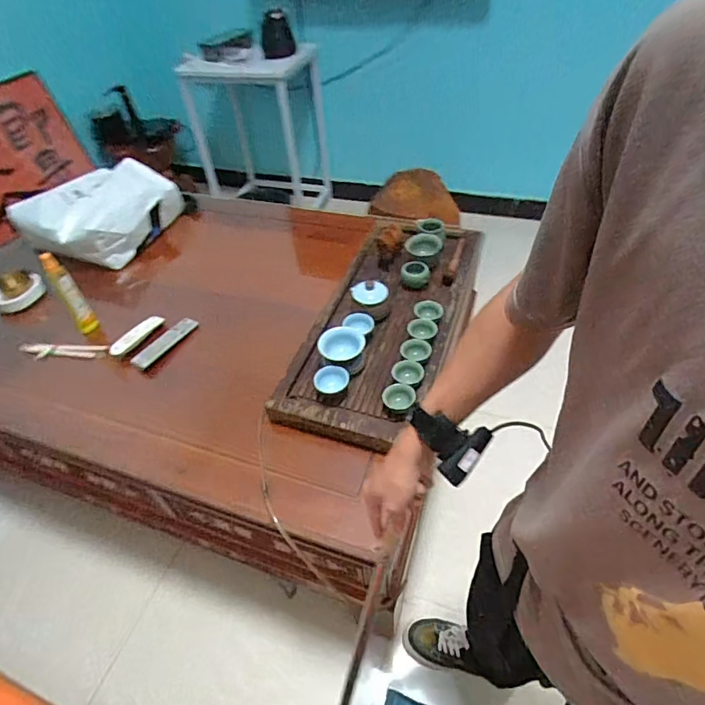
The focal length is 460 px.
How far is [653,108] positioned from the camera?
219mm

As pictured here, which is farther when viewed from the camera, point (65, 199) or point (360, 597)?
point (65, 199)

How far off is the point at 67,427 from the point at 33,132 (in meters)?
1.552

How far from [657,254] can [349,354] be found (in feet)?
2.302

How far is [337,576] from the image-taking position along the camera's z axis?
89.6cm

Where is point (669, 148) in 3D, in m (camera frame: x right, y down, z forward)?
(0.147, -0.095, 0.216)

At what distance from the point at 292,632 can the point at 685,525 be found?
3.868 ft

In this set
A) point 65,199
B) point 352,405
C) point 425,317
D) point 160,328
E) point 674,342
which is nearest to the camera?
point 674,342

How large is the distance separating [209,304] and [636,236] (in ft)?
4.693

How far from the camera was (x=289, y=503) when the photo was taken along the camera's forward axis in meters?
0.807

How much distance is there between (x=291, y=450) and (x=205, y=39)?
6.461 feet

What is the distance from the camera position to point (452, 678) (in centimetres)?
107.0

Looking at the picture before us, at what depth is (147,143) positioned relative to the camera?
7.921ft

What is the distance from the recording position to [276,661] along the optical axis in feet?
3.712

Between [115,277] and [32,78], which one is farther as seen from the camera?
[32,78]

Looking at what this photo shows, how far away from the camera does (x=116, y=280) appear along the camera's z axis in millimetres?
1325

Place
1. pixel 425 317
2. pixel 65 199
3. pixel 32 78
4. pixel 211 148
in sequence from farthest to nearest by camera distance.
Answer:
1. pixel 211 148
2. pixel 32 78
3. pixel 65 199
4. pixel 425 317

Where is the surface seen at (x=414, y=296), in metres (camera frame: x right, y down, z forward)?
(0.145, -0.133, 1.088)

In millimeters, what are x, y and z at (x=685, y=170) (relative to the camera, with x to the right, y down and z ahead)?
(150, -82, 211)

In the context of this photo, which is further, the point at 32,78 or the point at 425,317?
the point at 32,78

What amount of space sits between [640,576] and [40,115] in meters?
2.363

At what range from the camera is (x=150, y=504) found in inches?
39.60

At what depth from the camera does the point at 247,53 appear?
176.2 centimetres
